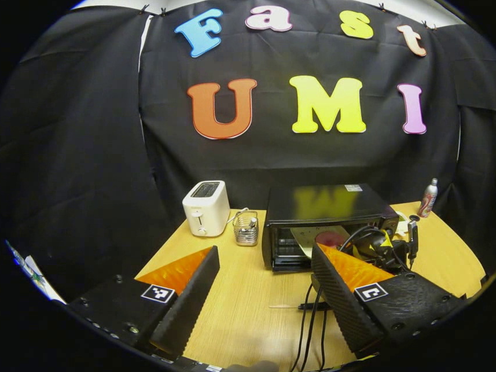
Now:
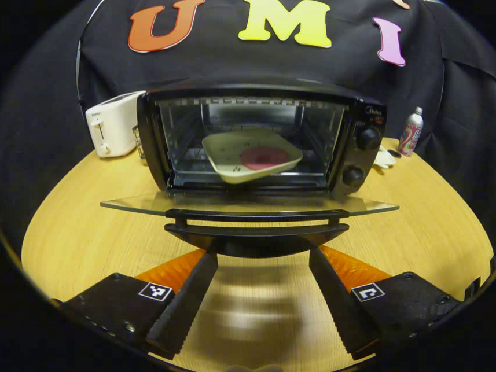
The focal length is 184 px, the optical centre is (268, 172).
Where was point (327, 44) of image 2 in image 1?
[363, 128]
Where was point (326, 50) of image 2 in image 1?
[362, 134]
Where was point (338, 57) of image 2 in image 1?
[371, 140]
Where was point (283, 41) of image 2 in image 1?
[328, 132]
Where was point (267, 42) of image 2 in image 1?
[315, 133]
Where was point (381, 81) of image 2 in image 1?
[407, 149]
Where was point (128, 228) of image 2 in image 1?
[247, 289]
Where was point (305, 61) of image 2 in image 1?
[346, 148]
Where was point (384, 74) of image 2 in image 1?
[409, 144]
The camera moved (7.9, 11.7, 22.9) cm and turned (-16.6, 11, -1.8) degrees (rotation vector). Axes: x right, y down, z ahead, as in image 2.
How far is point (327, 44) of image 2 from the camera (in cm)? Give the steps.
In image 1: (363, 128)
Lens distortion: too large to triangulate
Depth by eye ≈ 51.4 cm
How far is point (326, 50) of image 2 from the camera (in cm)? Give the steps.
In image 1: (362, 134)
Lens distortion: too large to triangulate
Depth by eye ≈ 52.8 cm
